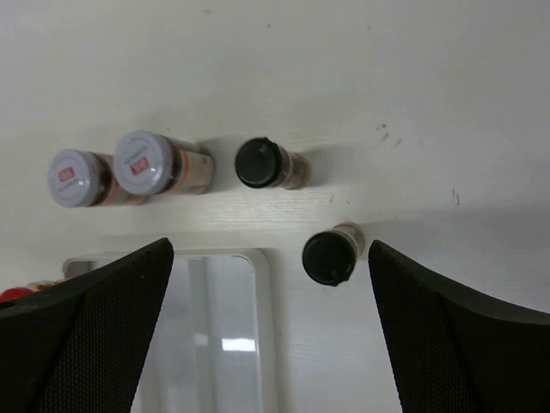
the white-lidded jar located at [81, 180] lateral displacement:
Left: 20.1 cm.
the black-capped jar located at [331, 254] from gripper fingertips:
11.1 cm.
